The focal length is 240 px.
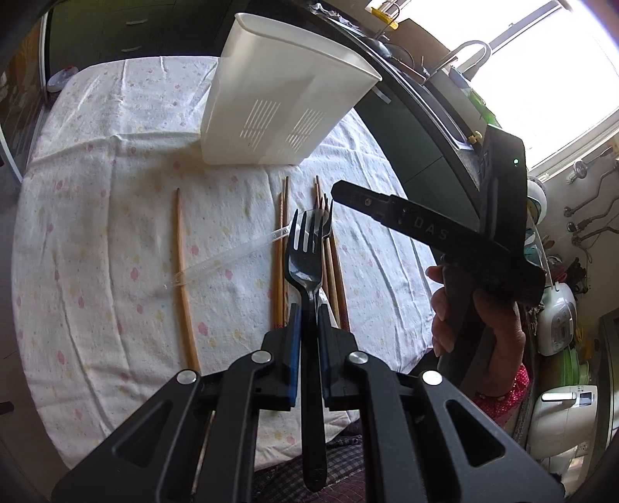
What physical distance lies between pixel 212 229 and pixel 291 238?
0.323ft

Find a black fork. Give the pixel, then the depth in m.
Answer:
(305, 255), 0.150 m

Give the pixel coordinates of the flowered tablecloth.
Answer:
(96, 193)

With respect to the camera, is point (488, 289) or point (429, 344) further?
point (429, 344)

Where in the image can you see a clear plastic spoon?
(232, 257)

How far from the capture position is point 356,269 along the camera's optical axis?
287mm

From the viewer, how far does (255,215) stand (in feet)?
0.792

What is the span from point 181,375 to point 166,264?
5.56 inches

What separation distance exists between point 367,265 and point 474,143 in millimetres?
1000

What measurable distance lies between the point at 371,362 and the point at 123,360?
18.3 centimetres

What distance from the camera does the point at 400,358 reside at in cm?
27.3

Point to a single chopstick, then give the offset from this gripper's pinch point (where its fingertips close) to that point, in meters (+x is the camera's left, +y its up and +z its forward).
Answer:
[182, 271], offset (0.108, 0.020, 0.055)

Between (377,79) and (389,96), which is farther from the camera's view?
(389,96)

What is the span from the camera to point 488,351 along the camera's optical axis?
0.422 ft

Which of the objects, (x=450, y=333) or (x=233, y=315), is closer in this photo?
(x=450, y=333)

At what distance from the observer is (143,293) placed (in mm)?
161

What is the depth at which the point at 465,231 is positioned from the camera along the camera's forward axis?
4.50 inches

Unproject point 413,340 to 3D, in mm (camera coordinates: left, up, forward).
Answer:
(-148, -122, 294)

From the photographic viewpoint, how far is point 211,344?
0.581 feet

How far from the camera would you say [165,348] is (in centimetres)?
15.5

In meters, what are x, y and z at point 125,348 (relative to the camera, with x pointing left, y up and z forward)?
(0.145, -0.075, 0.137)
